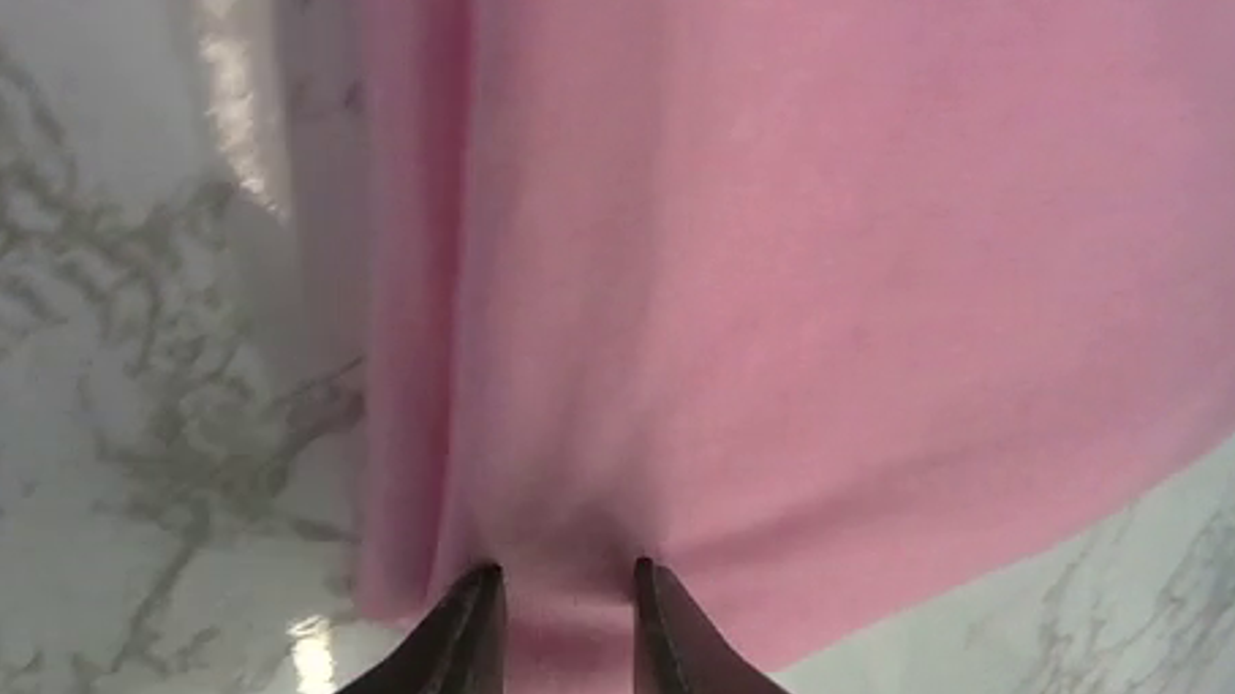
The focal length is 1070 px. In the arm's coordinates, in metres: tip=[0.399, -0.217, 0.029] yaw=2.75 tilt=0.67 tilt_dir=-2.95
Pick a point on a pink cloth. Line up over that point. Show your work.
Pink cloth: at (863, 167)
Spot straight below the gripper: (536, 570)
Gap right in the image ≈ 0.055 m
Gap up in the image ≈ 0.050 m
Image right, in the arm's axes = (cos(yaw), sin(yaw)) = (cos(2.75), sin(2.75)) = (-0.924, 0.382)
Image up, in the arm's axes = (-sin(yaw), cos(yaw)) = (-0.382, -0.924)
Move = gap right × image right + gap up × image up = 0.055 × (-0.924, 0.382) + 0.050 × (-0.382, -0.924) = (-0.070, -0.025) m
New position = tip + move = (0.399, -0.217) + (-0.070, -0.025) = (0.329, -0.242) m
Distance to move = √((-0.070)² + (-0.025)²) = 0.074 m
Lined up to begin with (within 0.02 m)? 0.074 ≥ 0.02, so no
